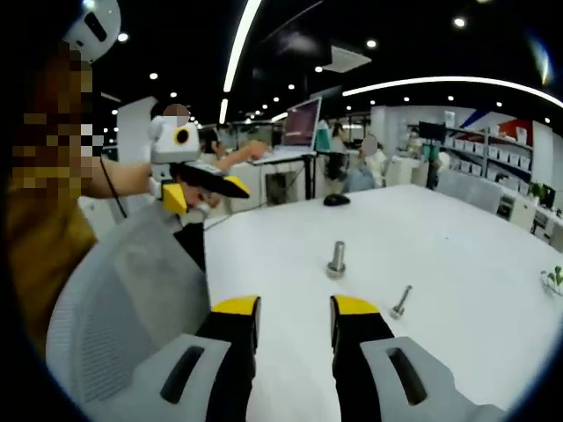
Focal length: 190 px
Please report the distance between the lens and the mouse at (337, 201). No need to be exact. 66 centimetres.
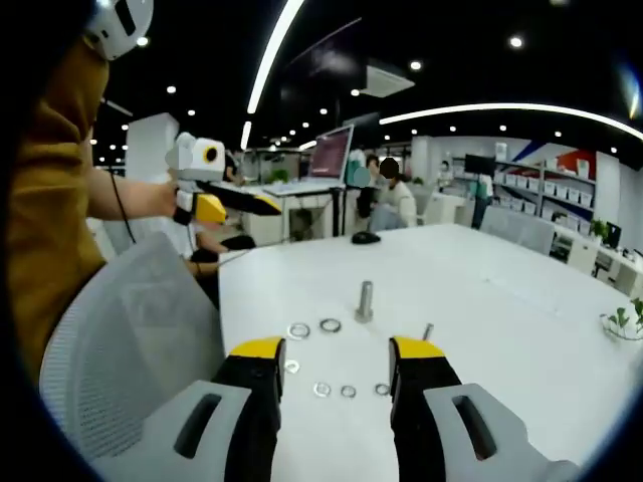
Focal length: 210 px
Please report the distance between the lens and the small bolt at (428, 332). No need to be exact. 23 centimetres.
